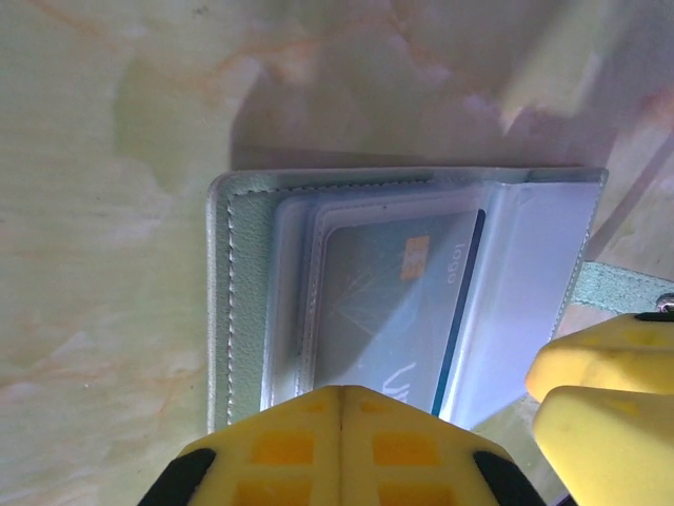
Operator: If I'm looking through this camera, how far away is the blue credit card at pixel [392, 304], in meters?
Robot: About 0.10 m.
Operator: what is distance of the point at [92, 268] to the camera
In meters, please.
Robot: About 0.07 m.
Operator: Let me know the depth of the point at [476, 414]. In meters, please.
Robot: About 0.16 m.
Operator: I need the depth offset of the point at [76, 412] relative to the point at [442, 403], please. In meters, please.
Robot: About -0.06 m.
